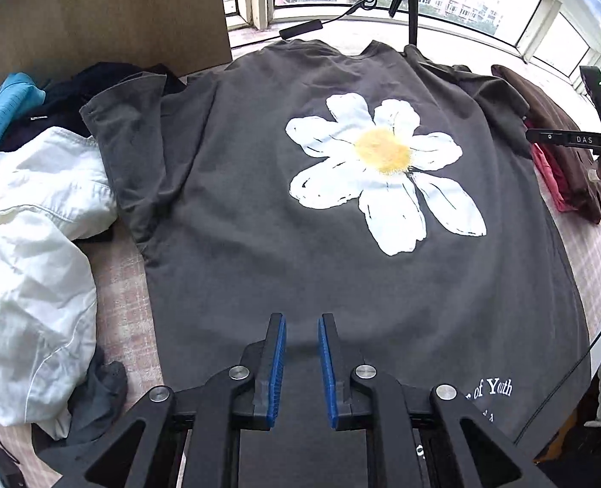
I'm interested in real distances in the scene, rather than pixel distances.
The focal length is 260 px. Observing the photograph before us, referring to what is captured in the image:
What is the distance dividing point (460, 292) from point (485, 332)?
0.04 m

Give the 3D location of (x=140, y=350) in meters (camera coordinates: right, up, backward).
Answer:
(-0.118, -0.077, -0.156)

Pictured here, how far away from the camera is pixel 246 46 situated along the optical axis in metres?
0.29

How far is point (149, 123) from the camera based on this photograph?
0.20 metres

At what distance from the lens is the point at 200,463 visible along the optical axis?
0.04m

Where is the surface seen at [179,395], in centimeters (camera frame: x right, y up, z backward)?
(-3.9, -4.8, -6.7)

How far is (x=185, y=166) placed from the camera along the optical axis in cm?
21.2

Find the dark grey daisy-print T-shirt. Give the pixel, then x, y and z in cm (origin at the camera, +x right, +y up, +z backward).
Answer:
(307, 219), at (0.5, 1.8, -19.8)

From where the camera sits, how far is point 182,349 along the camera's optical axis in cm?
15.9

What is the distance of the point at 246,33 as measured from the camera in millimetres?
312

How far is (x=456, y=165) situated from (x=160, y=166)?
288 millimetres

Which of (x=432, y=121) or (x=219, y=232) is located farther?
(x=432, y=121)

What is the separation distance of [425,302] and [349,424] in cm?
14.2

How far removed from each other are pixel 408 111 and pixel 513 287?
216 mm

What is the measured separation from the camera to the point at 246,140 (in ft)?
0.73

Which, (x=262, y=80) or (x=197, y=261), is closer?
(x=197, y=261)

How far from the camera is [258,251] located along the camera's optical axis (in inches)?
7.37
